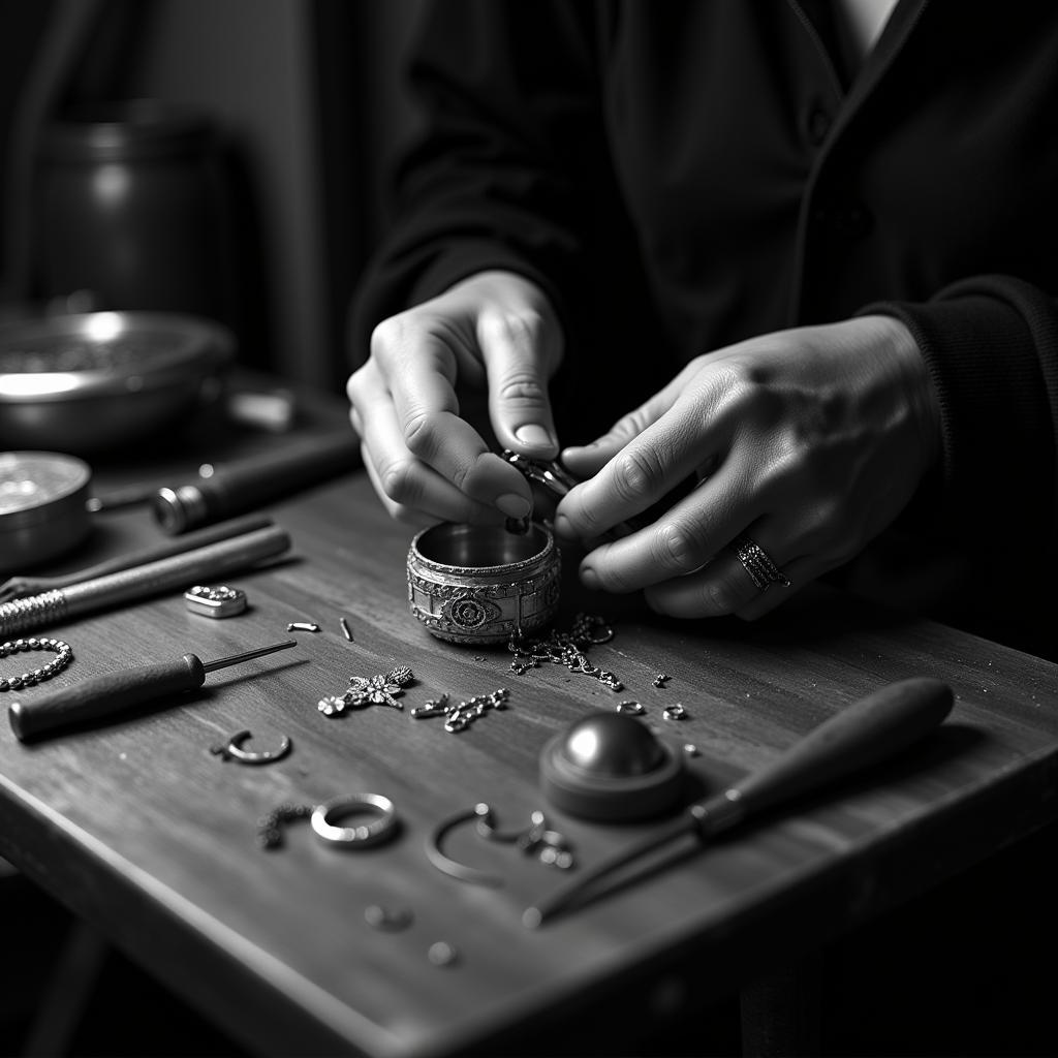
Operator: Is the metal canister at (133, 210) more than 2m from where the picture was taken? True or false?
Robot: false
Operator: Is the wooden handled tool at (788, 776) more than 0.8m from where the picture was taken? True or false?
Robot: false
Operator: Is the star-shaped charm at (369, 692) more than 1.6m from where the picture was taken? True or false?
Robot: false
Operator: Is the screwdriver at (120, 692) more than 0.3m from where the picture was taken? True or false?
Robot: true
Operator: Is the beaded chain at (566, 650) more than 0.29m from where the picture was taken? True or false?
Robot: true
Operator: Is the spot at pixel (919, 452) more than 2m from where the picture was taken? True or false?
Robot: false
